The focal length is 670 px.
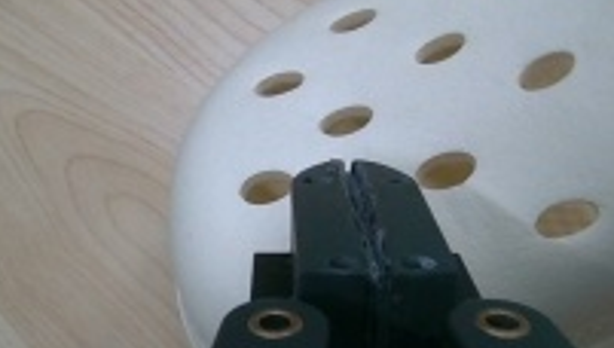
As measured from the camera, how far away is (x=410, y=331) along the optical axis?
7.9cm

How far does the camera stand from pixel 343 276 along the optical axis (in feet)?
0.262

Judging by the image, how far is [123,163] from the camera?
209 mm

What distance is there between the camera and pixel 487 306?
0.077 meters

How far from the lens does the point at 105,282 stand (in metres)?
0.192

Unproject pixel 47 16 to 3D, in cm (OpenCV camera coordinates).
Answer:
(-9.6, -5.8, 24.5)

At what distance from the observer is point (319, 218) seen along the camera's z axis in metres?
0.093

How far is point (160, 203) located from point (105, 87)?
0.169 ft

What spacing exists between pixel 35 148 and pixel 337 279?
16.9 cm

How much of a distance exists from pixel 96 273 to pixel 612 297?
0.458 ft

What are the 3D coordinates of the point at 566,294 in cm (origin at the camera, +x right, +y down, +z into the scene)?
(4.3, 2.0, 11.1)

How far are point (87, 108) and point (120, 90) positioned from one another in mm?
13

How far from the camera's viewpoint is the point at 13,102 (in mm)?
230

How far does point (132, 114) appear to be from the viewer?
8.54 inches

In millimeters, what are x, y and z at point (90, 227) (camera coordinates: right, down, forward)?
(-66, 16, 201)

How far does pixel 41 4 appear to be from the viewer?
0.815ft

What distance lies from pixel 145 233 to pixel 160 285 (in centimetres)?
1.8
